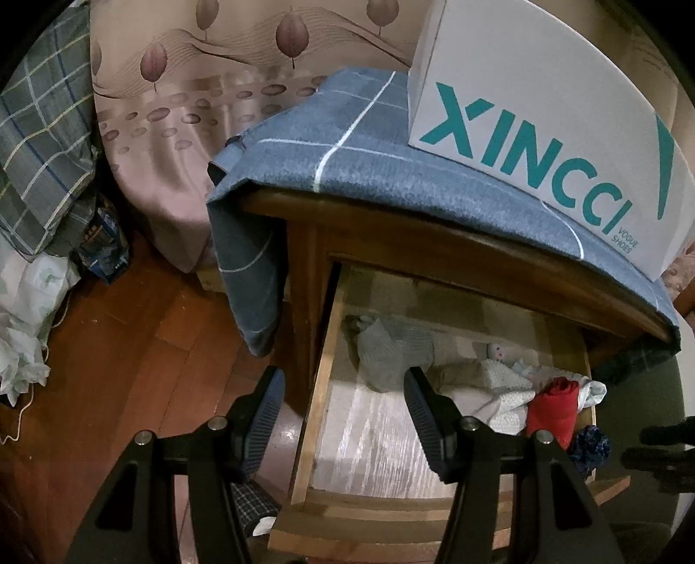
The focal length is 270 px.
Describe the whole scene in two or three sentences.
An open wooden drawer under a table holds several bundles of fabric, including grey, white, red and dark blue ones. A blue cloth with white lines covers the table, and a white box with teal lettering sits on top. Behind it hangs a patterned curtain, and the floor is reddish-brown.
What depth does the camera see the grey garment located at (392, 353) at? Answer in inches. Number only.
10.6
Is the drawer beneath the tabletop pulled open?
Yes, the drawer is pulled open.
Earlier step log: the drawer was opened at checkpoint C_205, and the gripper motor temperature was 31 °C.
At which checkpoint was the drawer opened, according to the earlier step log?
The drawer was opened at checkpoint C_205.
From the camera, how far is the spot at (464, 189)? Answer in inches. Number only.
3.8
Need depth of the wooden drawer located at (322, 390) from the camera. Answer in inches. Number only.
8.2
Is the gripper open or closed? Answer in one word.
Open
